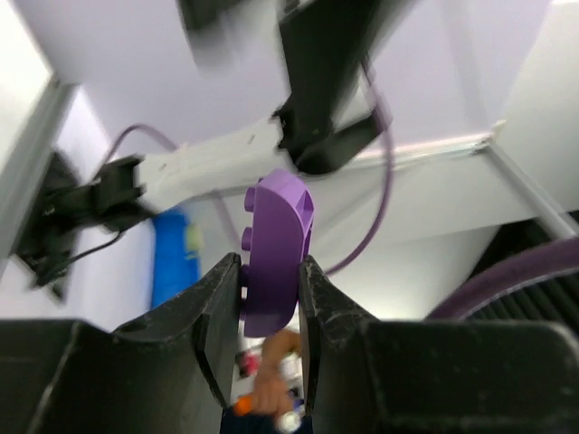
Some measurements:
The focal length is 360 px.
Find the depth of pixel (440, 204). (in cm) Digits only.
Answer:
121.0
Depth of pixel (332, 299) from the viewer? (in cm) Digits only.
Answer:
9.2
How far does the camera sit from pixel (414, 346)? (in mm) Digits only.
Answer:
32
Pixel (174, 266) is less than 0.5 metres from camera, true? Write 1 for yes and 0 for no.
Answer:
0
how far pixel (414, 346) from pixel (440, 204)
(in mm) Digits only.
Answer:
1292
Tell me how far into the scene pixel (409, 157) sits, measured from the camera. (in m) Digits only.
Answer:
0.943
